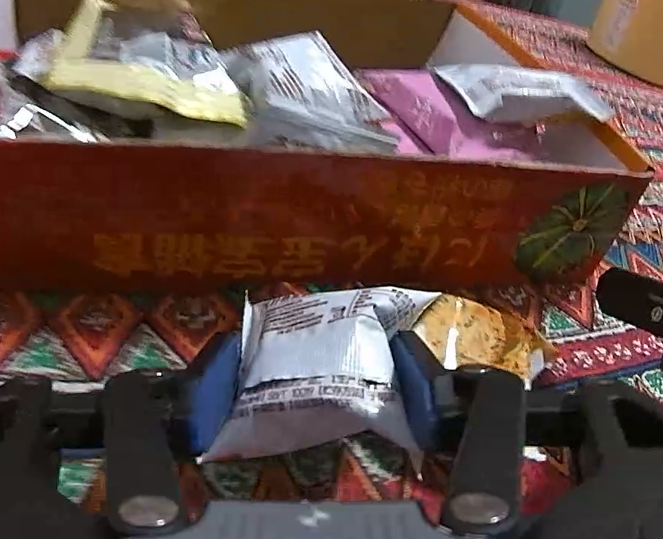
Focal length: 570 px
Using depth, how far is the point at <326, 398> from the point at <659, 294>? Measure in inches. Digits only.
5.0

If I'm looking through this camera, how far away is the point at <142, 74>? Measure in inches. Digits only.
8.2

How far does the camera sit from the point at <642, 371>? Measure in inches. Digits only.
9.3

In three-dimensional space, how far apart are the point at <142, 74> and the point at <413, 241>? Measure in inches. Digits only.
5.0

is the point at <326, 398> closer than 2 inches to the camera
no

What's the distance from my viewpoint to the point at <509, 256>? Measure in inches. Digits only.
9.6

